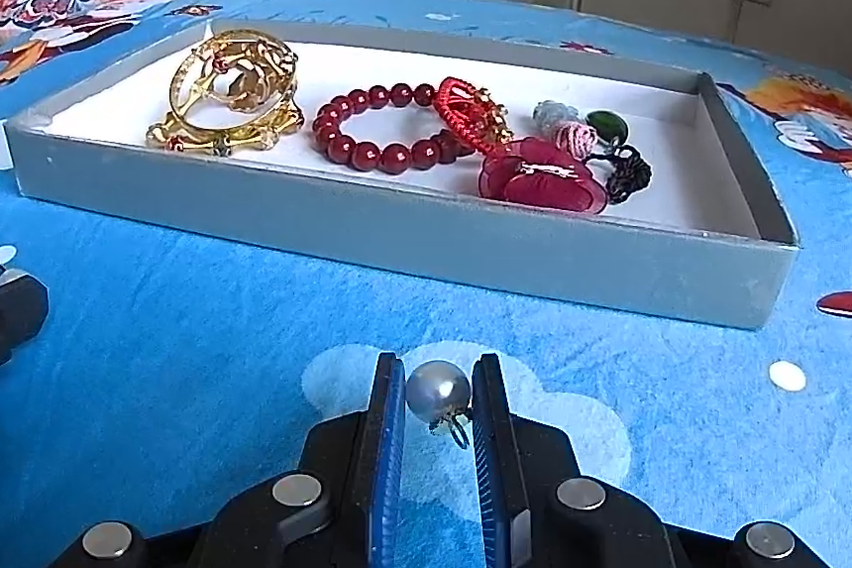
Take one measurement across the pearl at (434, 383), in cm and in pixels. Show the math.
Real size ~ 1.3 cm
Edges: (426, 363), (448, 420)
Size in pixels = sqrt((448 - 426)**2 + (420 - 363)**2) = 61 px
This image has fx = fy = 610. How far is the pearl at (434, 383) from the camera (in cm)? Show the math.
Distance = focal length * real size / size in pixels = 610 * 1.3 / 61 = 13.0 cm
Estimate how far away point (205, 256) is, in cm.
19.7
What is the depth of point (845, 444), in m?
0.135
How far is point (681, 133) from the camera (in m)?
0.299
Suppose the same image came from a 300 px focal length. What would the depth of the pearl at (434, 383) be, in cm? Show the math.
Distance = focal length * real size / size in pixels = 300 * 1.3 / 61 = 6.4 cm
